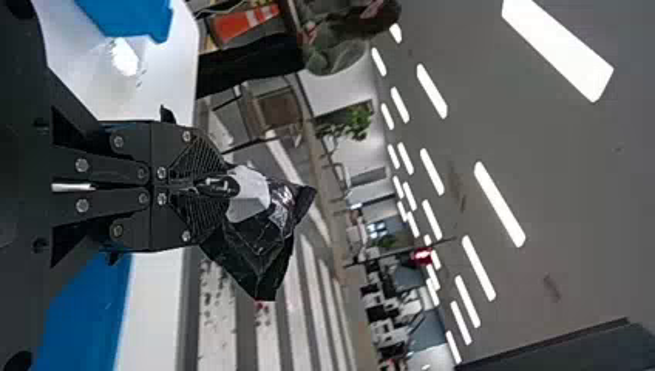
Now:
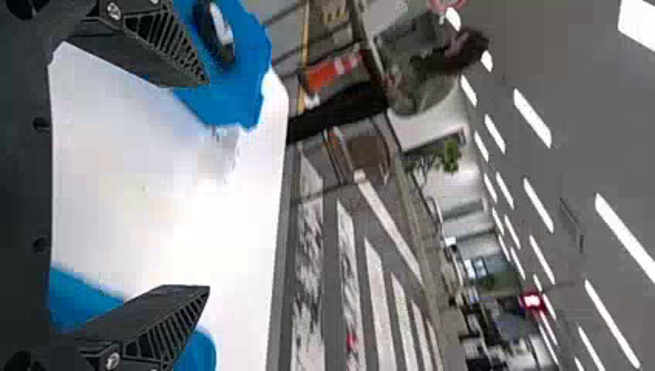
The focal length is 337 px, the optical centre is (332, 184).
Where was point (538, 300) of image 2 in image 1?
[427, 254]
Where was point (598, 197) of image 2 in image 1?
[479, 164]
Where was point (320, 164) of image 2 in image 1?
[230, 121]
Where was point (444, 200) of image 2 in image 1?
[351, 167]
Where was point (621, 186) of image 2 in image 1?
[495, 155]
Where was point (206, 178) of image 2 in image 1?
[106, 89]
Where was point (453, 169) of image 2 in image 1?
[361, 138]
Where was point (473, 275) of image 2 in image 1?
[375, 236]
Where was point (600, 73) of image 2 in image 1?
[486, 55]
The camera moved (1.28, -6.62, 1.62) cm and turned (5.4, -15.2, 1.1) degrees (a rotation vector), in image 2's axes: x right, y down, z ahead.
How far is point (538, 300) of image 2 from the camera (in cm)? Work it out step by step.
In image 1: (427, 254)
Lens distortion: small
Corrected for the turn = (427, 254) rotated by (-5.4, 15.2, -1.1) degrees = (540, 296)
Parallax in y = 296 − 300 = -4 px, too small to triangulate
Estimated depth ≈ 558.4 cm
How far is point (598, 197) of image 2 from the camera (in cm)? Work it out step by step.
In image 1: (479, 164)
Lens distortion: small
Corrected for the turn = (479, 164) rotated by (-5.4, 15.2, -1.1) degrees = (602, 191)
Parallax in y = 191 − 197 = -6 px, too small to triangulate
Estimated depth ≈ 370.1 cm
